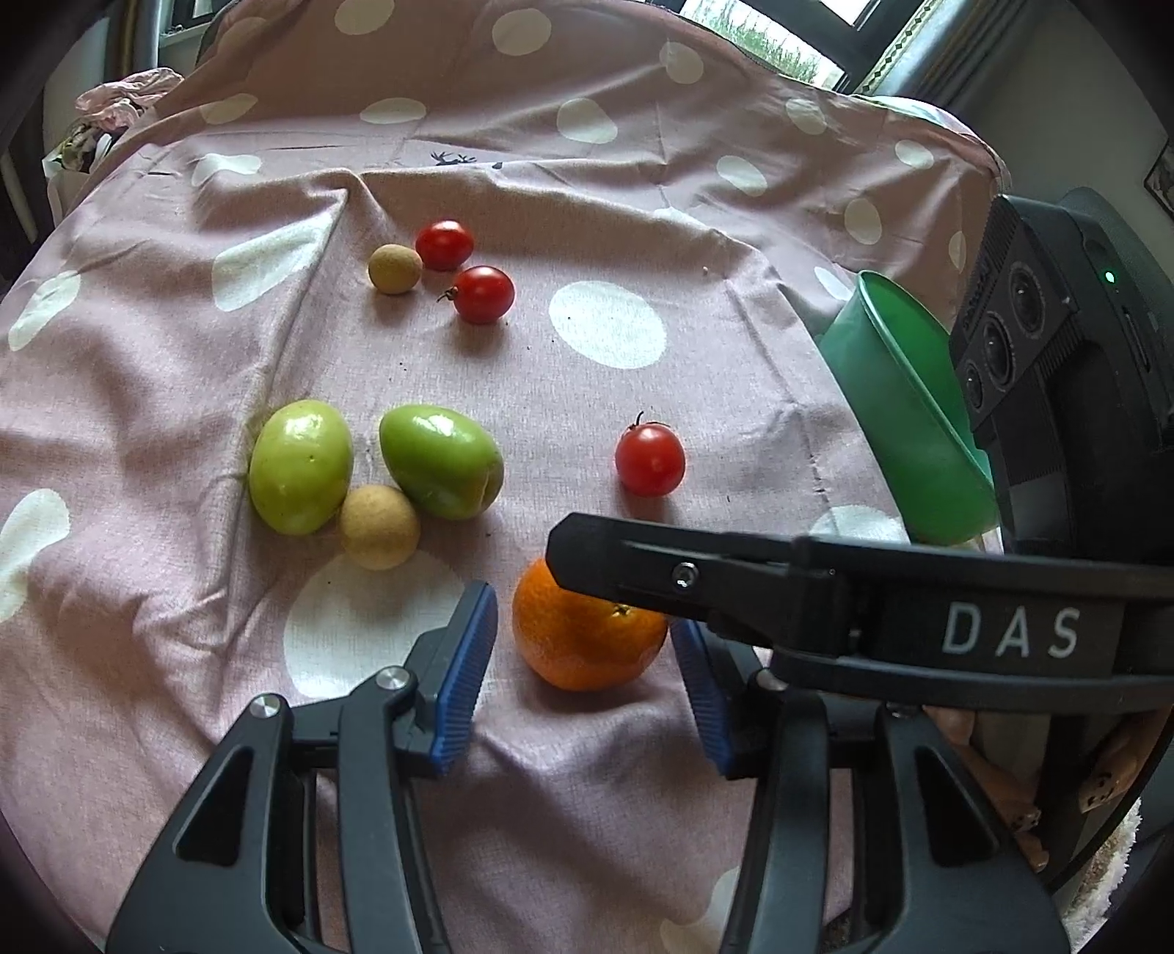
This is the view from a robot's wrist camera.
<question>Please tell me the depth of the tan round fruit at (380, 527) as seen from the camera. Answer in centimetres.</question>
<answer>About 12.0 centimetres.</answer>
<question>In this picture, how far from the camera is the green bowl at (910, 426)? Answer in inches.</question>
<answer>About 7.3 inches.</answer>
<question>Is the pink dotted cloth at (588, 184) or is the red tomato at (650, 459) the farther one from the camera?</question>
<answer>It's the pink dotted cloth.</answer>
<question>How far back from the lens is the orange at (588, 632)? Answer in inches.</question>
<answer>Somewhere near 4.2 inches.</answer>
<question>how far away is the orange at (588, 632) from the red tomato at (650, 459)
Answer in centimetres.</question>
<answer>Straight line: 7.9 centimetres.</answer>
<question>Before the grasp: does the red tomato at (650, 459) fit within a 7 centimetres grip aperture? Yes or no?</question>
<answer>Yes</answer>
